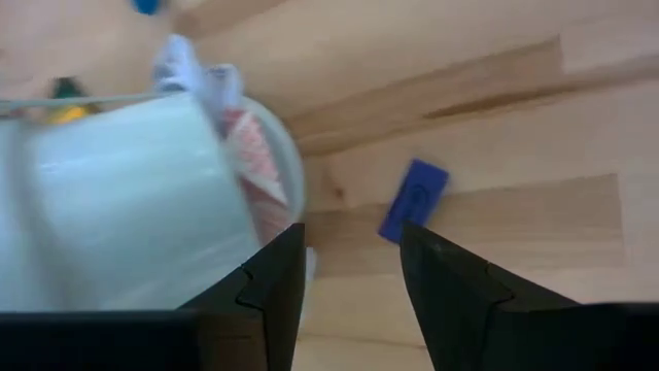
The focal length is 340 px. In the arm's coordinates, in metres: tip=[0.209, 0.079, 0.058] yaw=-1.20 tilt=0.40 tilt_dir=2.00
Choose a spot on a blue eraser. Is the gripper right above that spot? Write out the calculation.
Blue eraser: pixel (426, 178)
Where the gripper would land: (403, 172)
Error right in the picture ~ 0.013 m
Error up in the picture ~ -0.001 m
Picture right, in the arm's axes = (cos(yaw), sin(yaw)) = (cos(-1.20), sin(-1.20)) = (0.362, -0.932)
Picture up, in the arm's axes = (-sin(yaw), cos(yaw)) = (0.932, 0.362)
Move = error right * picture right + error up * picture up = 0.013 * (0.362, -0.932) + (-0.001) * (0.932, 0.362) = (0.004, -0.012) m
New position = tip + move = (0.209, 0.079) + (0.004, -0.012) = (0.213, 0.067) m
Length of the move = sqrt(0.004**2 + (-0.012)**2) = 0.013 m
Lined up (within 0.02 m)? 0.013 < 0.02, so yes
